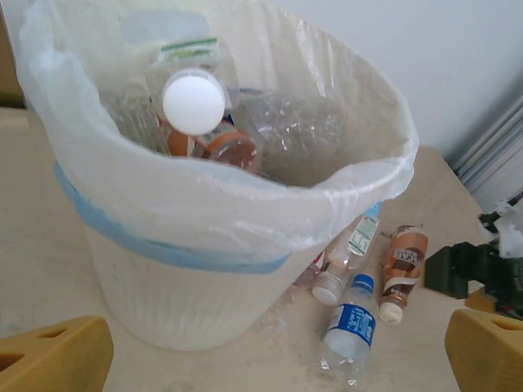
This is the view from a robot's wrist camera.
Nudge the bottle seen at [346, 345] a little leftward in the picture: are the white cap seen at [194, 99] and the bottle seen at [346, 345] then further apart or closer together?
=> closer together
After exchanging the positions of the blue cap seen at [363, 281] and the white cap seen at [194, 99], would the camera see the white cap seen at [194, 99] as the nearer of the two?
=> no
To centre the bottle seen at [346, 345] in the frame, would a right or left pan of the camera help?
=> right
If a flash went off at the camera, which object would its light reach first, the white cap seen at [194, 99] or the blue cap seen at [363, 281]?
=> the white cap
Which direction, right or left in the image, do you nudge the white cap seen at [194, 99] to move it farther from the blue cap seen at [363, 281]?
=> left
